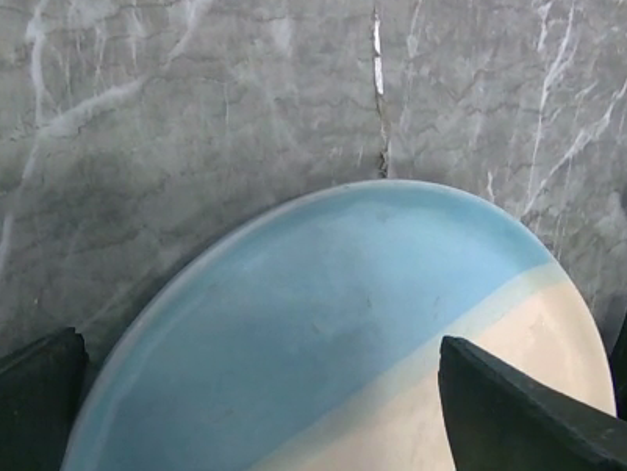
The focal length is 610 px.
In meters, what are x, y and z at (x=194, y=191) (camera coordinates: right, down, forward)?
(-0.033, -0.012, 0.169)

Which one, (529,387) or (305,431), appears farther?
(305,431)

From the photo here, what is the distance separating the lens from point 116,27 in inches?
6.15

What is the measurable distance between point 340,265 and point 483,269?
2.55 inches

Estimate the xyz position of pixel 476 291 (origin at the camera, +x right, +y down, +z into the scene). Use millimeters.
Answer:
(57, 20, 219)

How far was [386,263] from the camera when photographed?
0.634 feet

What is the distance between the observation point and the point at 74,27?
15.0cm

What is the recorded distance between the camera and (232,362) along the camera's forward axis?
164 mm

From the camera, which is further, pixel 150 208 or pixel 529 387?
pixel 150 208

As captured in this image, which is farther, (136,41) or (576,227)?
(576,227)

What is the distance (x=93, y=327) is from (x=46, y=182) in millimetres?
38

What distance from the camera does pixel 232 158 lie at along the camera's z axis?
0.176 metres

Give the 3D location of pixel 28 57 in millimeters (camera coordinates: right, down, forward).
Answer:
(-67, -42, 144)

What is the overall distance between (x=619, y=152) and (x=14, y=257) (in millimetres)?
270

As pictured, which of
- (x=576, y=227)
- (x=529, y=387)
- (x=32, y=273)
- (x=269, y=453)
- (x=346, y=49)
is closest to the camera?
(x=529, y=387)

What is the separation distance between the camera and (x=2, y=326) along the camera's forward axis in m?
0.140

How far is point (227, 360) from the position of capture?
16.3 cm

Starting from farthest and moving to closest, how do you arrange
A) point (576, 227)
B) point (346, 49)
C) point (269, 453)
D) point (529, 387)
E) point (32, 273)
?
point (576, 227), point (346, 49), point (269, 453), point (32, 273), point (529, 387)

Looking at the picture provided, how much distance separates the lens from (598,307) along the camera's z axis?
11.44 inches

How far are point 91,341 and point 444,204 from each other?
0.118m

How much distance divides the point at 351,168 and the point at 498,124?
0.077 meters

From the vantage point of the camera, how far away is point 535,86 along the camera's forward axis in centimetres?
25.9

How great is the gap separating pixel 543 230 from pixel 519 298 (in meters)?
0.045
